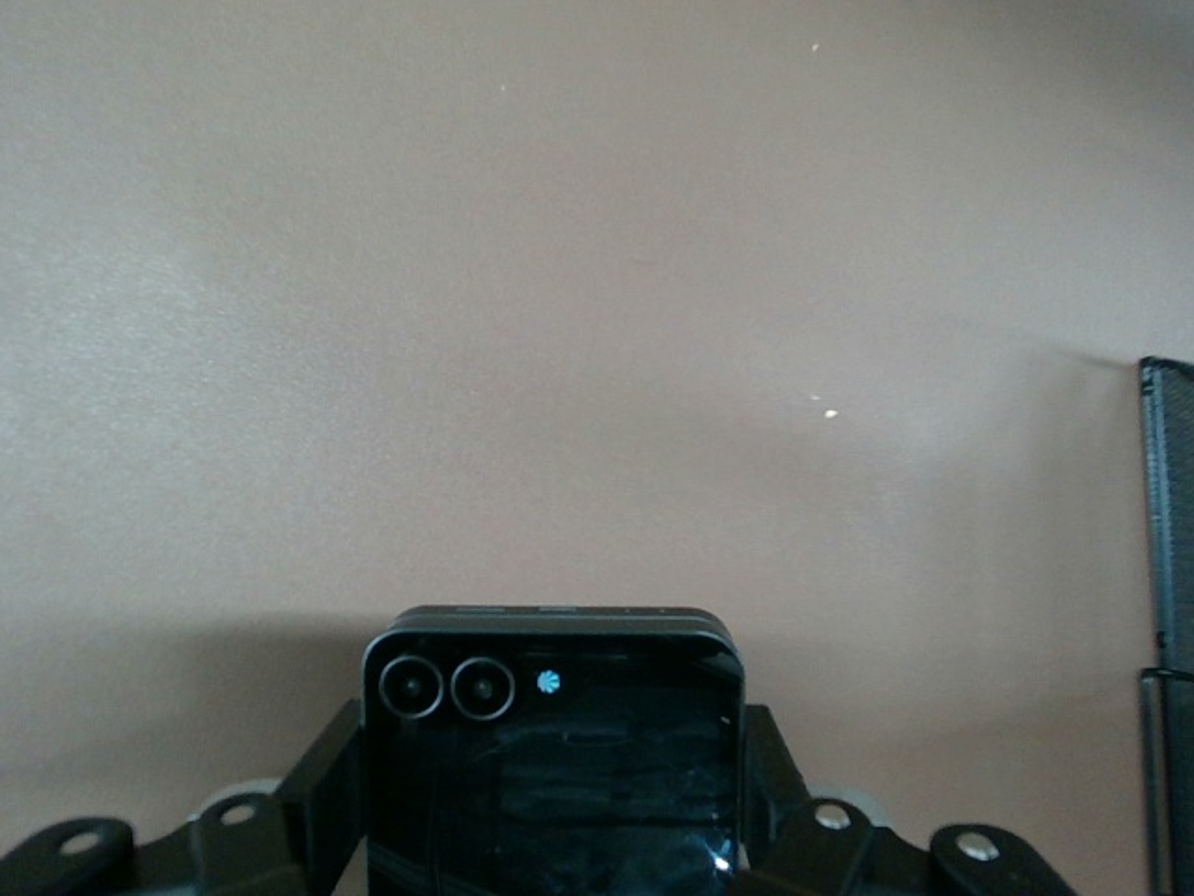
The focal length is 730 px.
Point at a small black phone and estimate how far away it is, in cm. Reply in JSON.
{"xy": [553, 747], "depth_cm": 13.4}
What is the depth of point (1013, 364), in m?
0.283
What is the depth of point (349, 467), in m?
0.180
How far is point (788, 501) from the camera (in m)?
0.233
